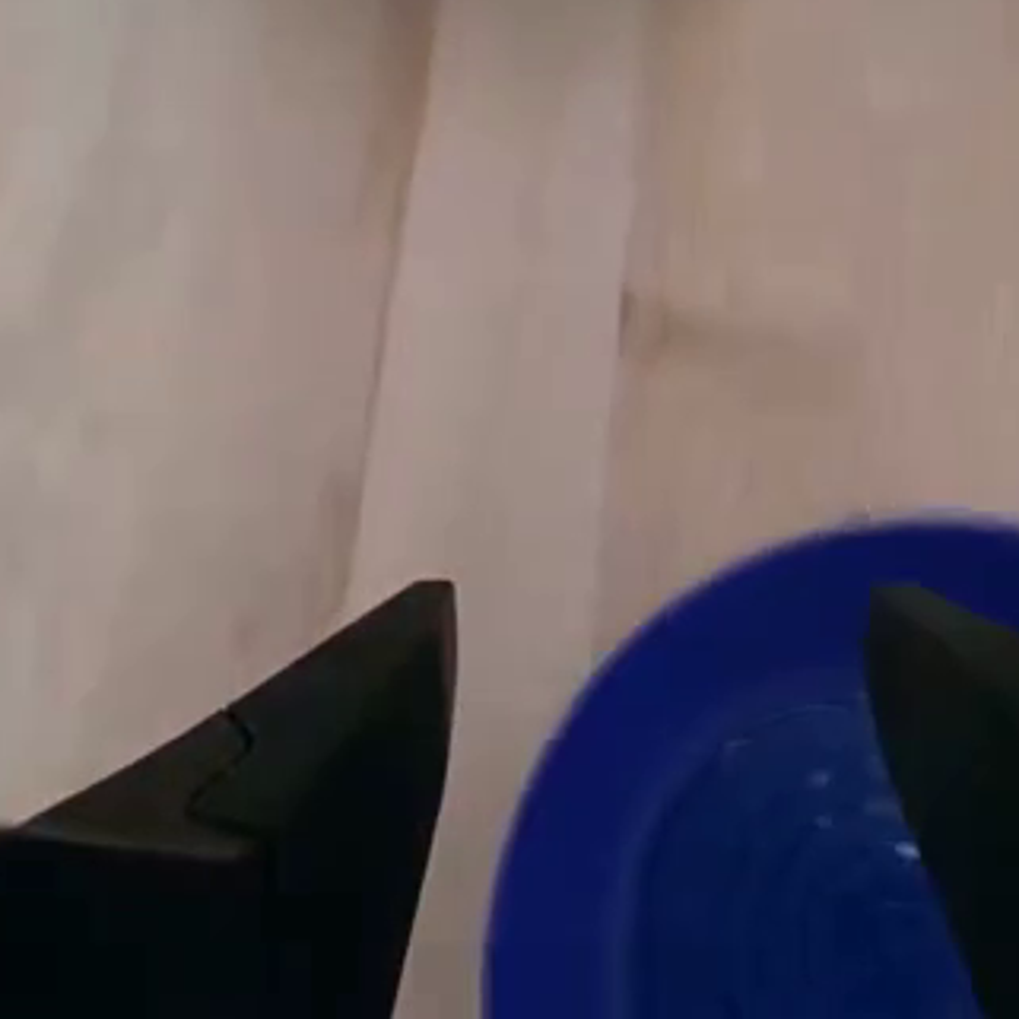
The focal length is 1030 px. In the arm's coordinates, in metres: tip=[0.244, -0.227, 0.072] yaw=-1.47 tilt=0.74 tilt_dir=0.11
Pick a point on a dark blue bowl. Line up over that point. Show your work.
Dark blue bowl: pixel (772, 845)
Spot straight below the gripper: (645, 707)
Gap right in the picture: about 0.022 m
Gap up in the picture: about -0.018 m
Picture right, in the arm's axes = (cos(yaw), sin(yaw)) = (cos(-1.47), sin(-1.47)) = (0.101, -0.995)
Picture up, in the arm's axes = (-sin(yaw), cos(yaw)) = (0.995, 0.101)
Move = gap right * picture right + gap up * picture up = 0.022 * (0.101, -0.995) + (-0.018) * (0.995, 0.101) = (-0.016, -0.024) m
Goal = tip + move = (0.244, -0.227) + (-0.016, -0.024) = (0.228, -0.251) m
Length of the move = sqrt((-0.016)^2 + (-0.024)^2) = 0.029 m
Lined up before the move (within 0.02 m)? 0.029 >= 0.02, so no
